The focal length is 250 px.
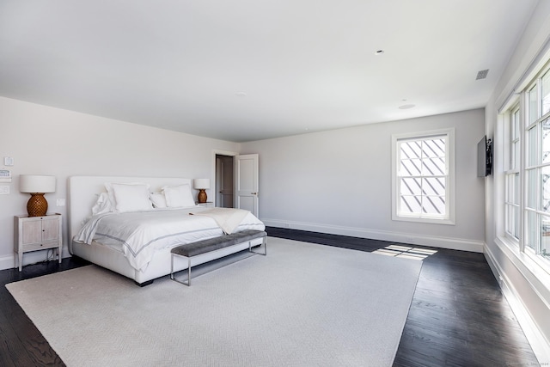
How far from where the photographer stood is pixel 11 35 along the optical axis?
2.13m

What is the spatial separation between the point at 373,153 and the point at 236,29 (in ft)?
13.7

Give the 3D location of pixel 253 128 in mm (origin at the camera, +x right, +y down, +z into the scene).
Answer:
(-474, -1237, 5703)

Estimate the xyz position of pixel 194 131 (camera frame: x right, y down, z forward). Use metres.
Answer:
(-1.89, -1.21, 5.95)

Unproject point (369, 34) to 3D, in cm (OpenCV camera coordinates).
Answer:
(80, -127, 217)

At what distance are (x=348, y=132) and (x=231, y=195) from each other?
4599mm

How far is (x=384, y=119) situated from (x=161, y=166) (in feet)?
15.7

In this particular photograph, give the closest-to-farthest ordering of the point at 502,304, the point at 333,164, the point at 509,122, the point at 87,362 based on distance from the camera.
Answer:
1. the point at 87,362
2. the point at 502,304
3. the point at 509,122
4. the point at 333,164

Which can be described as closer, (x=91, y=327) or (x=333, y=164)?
(x=91, y=327)

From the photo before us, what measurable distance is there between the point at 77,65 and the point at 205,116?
7.00 ft

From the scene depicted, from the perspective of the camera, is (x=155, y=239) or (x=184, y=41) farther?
(x=155, y=239)

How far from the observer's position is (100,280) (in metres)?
3.15

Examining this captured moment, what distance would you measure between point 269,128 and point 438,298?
436cm

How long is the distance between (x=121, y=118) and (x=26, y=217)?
2145mm

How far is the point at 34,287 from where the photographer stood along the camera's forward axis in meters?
2.92

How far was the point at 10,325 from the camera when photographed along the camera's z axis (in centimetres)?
214

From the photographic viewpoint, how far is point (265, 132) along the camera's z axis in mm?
6207

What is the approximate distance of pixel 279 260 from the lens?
391cm

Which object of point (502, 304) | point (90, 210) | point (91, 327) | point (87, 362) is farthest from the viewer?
point (90, 210)

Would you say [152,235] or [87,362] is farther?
[152,235]

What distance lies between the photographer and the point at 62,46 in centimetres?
230

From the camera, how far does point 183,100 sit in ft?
12.4

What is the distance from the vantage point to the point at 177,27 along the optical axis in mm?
2064
